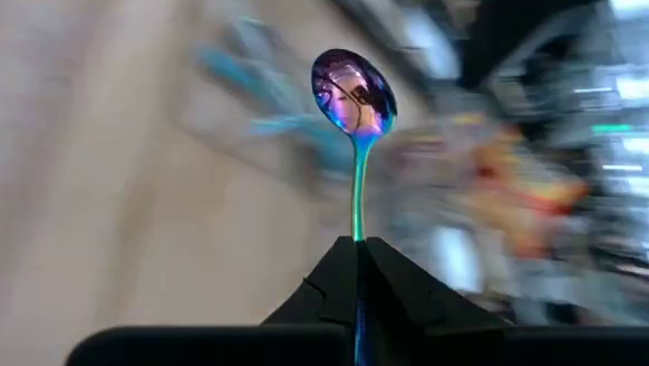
How far is point (312, 138) from where the picture was taken?
A: 29.3 inches
B: 6.2 inches
C: 13.4 inches
Answer: C
How much is the distance from point (67, 186) to point (254, 126)?
A: 5.6 inches
B: 2.9 inches
Answer: A
what depth is point (110, 267) at
A: 25.5 inches
B: 13.2 inches
C: 6.9 inches
Answer: C
Depth-wise, which is further back, point (5, 364) or point (254, 126)?
A: point (5, 364)
B: point (254, 126)
Answer: B
what depth is point (67, 186) at
A: 2.0 inches
B: 3.6 inches
C: 6.7 inches
D: 12.4 inches
Answer: C
Need depth of point (70, 146) from the camera.
A: 13.1 inches
B: 6.9 inches
Answer: B
